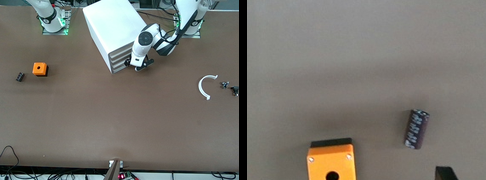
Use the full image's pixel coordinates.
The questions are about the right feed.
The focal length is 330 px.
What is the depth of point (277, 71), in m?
0.551
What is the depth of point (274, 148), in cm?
56.7
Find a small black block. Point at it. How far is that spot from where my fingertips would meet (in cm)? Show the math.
Where the fingertips would meet: at (341, 174), depth ≈ 16.4 cm
Small black block: at (418, 128), depth ≈ 55.6 cm
Ahead = object depth - fingertip depth = 55.6 - 16.4 = 39.2 cm
Right of the fingertips ≈ 10.4 cm
Down from the fingertips ≈ 6.5 cm
Distance = √(ahead² + right² + down²) = √(39.2² + 10.4² + 6.5²) = 41.1 cm
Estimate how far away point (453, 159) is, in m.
0.590
